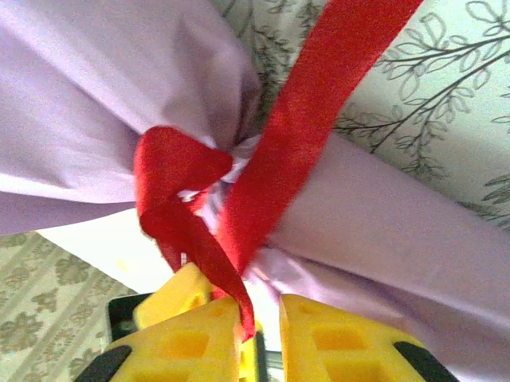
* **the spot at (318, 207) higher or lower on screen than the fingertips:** higher
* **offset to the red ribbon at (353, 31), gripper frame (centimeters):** right by 2.5 / up by 7.5 / forward by 2.3
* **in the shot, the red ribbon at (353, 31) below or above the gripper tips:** above
